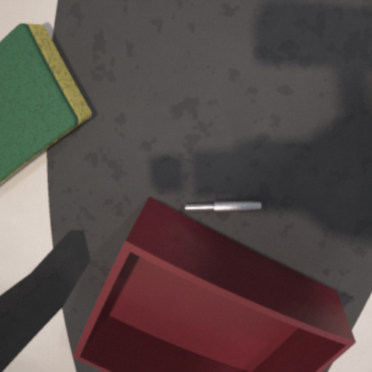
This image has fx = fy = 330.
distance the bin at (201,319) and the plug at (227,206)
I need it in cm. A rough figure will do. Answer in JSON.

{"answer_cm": 10}

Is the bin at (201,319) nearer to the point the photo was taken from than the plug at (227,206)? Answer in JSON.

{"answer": false}

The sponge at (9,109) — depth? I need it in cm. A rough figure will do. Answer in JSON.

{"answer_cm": 17}

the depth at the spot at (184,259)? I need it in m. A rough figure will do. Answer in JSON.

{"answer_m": 0.17}

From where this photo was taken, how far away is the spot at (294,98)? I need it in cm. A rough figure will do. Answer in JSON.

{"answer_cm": 17}

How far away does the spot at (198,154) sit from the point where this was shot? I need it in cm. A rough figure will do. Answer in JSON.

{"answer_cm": 19}

